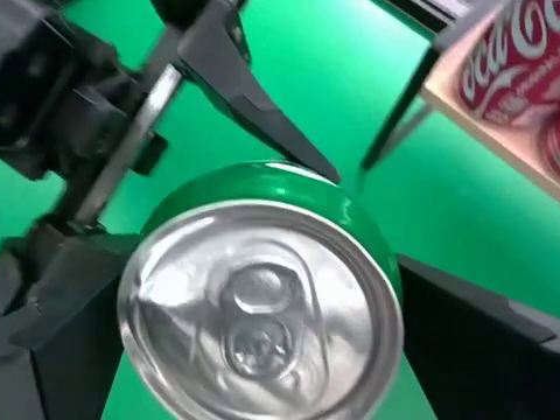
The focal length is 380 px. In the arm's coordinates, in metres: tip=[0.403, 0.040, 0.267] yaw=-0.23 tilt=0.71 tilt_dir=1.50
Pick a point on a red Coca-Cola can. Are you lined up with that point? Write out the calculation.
Red Coca-Cola can: at (534, 63)
Spot straight below the gripper: (268, 271)
Error right in the image ≈ 0.142 m
Error up in the image ≈ 0.121 m
Image right, in the arm's axes = (cos(yaw), sin(yaw)) = (cos(-0.23), sin(-0.23)) = (0.974, -0.228)
Image up, in the arm's axes = (-sin(yaw), cos(yaw)) = (0.228, 0.974)
Move = error right · image right + error up · image up = 0.142 · (0.974, -0.228) + 0.121 · (0.228, 0.974) = (0.166, 0.085) m
New position = tip + move = (0.403, 0.040) + (0.166, 0.085) = (0.569, 0.125) m
Length of the move = √(0.166² + 0.085²) = 0.186 m
Lined up (within 0.02 m)? 0.186 ≥ 0.02, so no
